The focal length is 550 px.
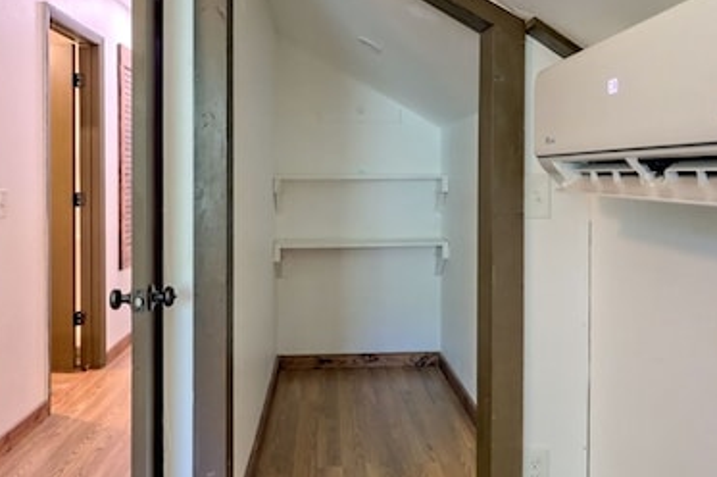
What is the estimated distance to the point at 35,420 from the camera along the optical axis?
270 centimetres

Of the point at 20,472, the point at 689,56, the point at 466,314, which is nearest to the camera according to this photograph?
the point at 689,56

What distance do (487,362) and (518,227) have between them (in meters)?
0.38

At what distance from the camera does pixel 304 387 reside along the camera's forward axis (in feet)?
10.7

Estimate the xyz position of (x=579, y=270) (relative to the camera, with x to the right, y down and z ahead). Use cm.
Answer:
(62, 8, 152)

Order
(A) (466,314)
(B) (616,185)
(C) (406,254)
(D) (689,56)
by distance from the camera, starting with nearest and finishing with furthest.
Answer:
(D) (689,56), (B) (616,185), (A) (466,314), (C) (406,254)

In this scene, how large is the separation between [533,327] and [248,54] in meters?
1.38

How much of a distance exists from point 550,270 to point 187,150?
40.6 inches

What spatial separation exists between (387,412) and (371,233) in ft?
3.50

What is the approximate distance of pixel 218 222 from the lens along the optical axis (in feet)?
4.62

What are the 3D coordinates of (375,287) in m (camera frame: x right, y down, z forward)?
(0.11, 0.29, 3.50)

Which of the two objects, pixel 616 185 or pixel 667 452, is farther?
pixel 667 452

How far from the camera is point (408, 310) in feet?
11.6

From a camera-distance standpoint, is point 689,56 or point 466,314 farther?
point 466,314

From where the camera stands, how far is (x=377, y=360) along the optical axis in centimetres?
355

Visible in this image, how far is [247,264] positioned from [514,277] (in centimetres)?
102

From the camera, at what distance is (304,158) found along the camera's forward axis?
11.0 feet

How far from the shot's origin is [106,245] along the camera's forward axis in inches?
136

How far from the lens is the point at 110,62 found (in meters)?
3.45

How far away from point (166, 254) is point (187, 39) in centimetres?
56

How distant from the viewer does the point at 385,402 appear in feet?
9.88

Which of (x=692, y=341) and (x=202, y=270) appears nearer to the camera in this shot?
(x=692, y=341)

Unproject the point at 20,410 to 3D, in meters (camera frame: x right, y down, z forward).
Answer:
(-1.50, 0.75, 2.56)
